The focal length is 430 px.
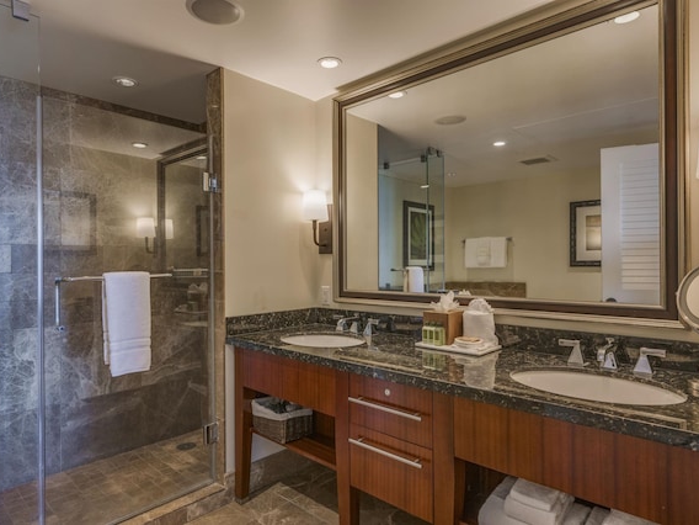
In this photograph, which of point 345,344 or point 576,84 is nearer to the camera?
point 576,84

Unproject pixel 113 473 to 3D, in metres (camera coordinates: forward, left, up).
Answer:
(2.47, 1.38, -1.24)

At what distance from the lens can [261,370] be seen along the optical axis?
2132mm

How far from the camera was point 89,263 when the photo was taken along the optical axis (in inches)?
100

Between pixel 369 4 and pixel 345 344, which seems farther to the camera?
pixel 345 344

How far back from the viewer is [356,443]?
67.2 inches

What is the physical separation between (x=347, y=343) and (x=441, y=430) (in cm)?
89

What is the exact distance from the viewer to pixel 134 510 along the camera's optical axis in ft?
6.78

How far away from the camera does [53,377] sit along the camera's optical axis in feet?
8.04

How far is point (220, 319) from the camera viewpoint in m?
2.30

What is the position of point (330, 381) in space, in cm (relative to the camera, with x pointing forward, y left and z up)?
(181, 8, -50)

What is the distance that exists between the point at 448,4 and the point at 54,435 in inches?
119

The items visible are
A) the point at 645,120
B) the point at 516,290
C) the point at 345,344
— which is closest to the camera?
the point at 645,120

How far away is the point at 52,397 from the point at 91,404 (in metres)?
0.23

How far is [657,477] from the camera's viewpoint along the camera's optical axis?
105 cm

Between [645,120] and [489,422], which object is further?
[645,120]

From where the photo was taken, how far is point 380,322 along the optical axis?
241 centimetres

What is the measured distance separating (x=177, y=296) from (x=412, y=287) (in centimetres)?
148

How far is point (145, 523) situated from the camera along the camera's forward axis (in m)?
1.97

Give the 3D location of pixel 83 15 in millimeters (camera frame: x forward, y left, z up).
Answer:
(1767, 1120, 1037)

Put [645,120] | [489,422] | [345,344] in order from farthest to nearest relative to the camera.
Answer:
[345,344] > [645,120] > [489,422]

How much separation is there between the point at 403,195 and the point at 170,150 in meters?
1.61

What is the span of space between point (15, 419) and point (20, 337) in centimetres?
45
